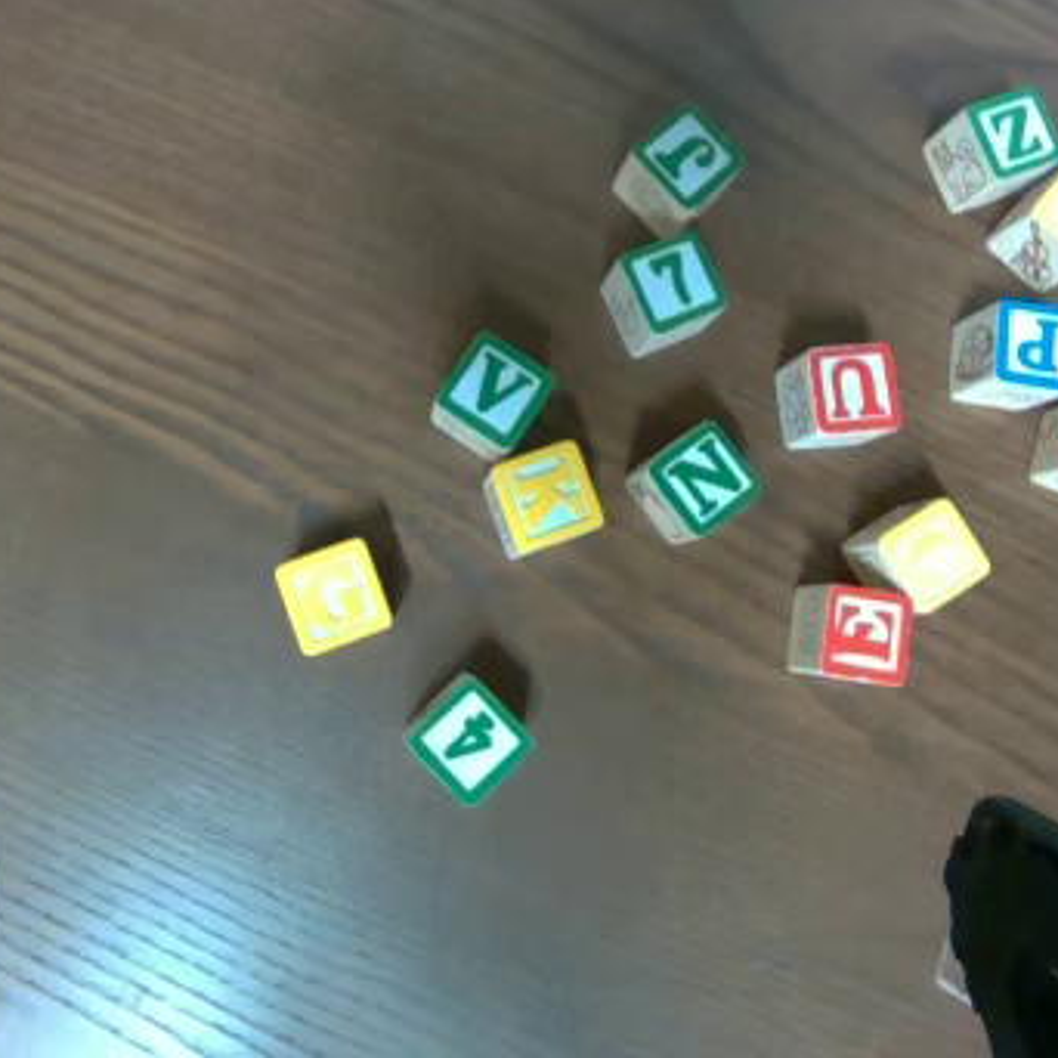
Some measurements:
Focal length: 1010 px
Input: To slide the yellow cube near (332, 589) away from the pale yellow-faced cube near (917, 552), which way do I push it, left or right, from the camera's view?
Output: left
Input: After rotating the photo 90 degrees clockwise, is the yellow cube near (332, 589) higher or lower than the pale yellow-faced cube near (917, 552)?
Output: higher
